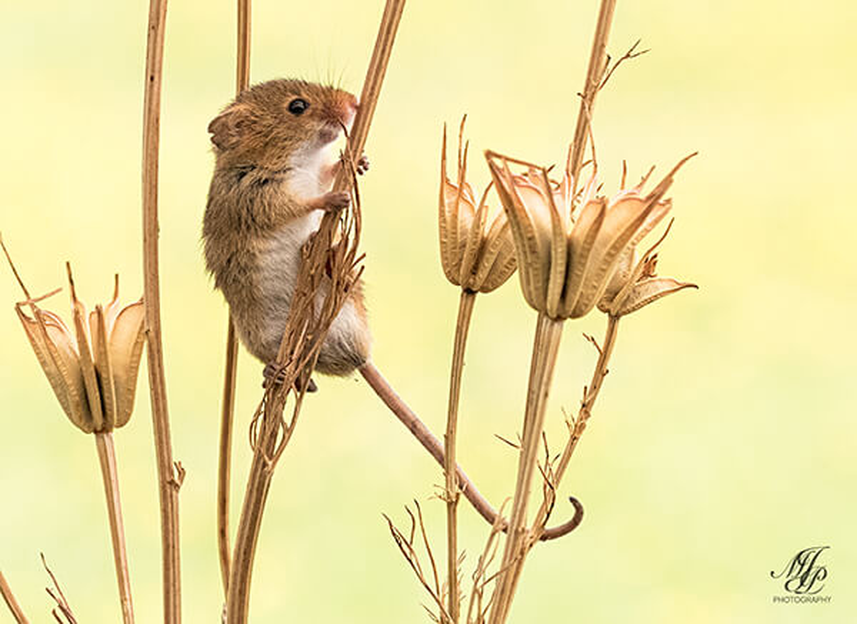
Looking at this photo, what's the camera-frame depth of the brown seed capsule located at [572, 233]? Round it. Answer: Depth: 21 cm.
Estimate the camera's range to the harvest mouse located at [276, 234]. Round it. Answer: 30 cm from the camera.
